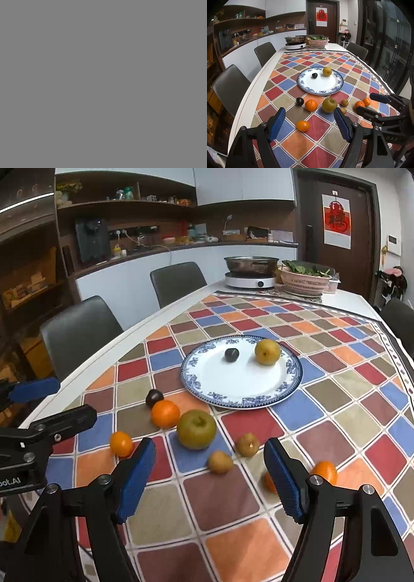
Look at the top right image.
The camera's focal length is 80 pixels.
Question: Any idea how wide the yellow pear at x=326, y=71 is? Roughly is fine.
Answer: Probably around 2 inches.

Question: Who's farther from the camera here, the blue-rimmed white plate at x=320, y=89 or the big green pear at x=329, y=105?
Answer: The farther one is the blue-rimmed white plate.

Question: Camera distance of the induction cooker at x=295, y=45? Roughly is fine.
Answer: It's 30 inches away.

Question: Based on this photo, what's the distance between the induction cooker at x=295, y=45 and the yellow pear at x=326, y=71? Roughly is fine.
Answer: About 23 inches, straight-line.

